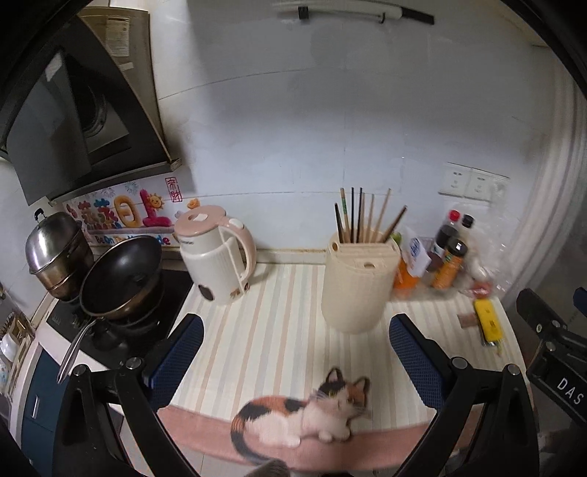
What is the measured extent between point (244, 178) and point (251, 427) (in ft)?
1.84

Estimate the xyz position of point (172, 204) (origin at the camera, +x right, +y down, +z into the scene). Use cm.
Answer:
(-37.4, -13.6, 59.4)

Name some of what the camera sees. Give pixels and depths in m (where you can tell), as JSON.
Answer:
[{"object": "black pan", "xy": [121, 276], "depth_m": 0.554}, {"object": "cream utensil holder", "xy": [355, 282], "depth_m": 0.392}, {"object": "pink-lidded kettle", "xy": [216, 257], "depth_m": 0.485}, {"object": "striped counter mat", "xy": [279, 330], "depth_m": 0.511}, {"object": "steel pot", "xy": [55, 250]}]

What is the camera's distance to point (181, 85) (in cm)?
36.9

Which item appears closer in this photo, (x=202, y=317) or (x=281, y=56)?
(x=281, y=56)

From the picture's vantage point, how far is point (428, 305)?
529 mm

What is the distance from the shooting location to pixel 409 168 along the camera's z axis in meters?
0.47

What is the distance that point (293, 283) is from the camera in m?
0.63

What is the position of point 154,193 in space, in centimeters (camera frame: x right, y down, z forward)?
(-43.2, -17.0, 56.9)

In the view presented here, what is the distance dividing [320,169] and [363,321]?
0.36 meters

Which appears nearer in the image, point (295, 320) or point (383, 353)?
point (383, 353)

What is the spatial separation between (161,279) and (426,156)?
75.5 centimetres

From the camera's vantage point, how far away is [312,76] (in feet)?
1.19

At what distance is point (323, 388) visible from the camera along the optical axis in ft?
1.29

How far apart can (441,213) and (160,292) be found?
80.7 centimetres

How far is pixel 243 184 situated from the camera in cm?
54.4

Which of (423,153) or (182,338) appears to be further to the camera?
(423,153)

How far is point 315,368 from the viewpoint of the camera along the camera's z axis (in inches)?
17.01
